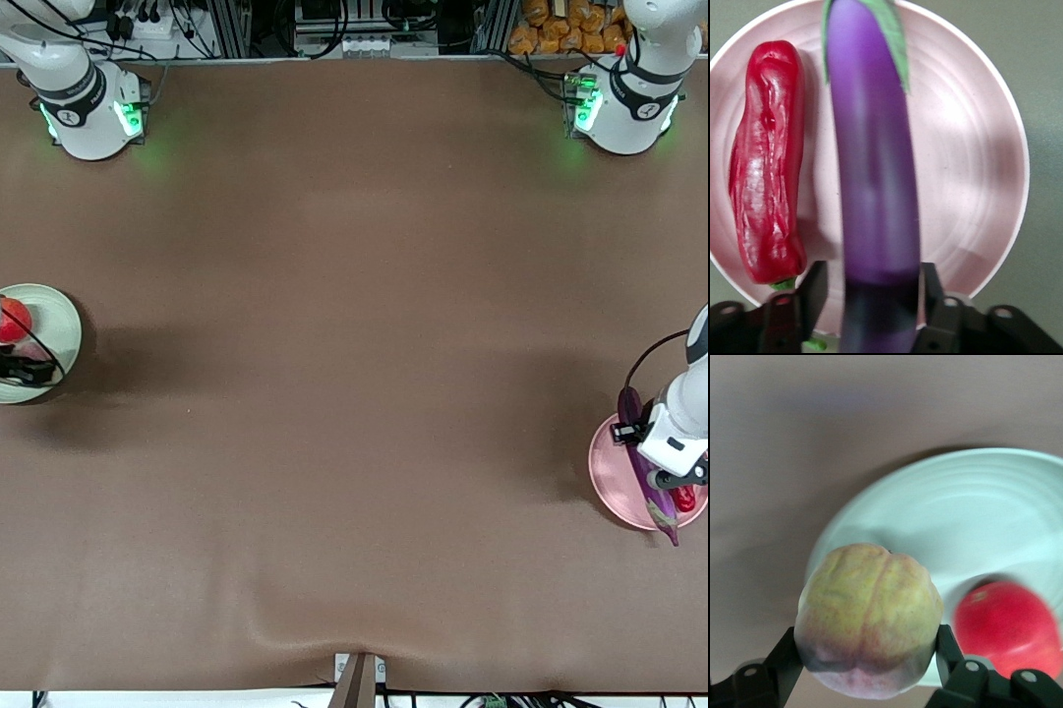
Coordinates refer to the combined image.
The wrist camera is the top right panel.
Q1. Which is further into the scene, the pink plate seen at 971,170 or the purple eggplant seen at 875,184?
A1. My answer is the pink plate.

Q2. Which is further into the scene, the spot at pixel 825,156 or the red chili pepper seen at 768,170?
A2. My answer is the spot at pixel 825,156.

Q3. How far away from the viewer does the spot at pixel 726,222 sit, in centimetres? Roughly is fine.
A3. The spot at pixel 726,222 sits about 18 centimetres away.

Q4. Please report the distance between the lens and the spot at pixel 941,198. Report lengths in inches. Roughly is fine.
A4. Roughly 7 inches.

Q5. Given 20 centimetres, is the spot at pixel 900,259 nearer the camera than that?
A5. Yes.

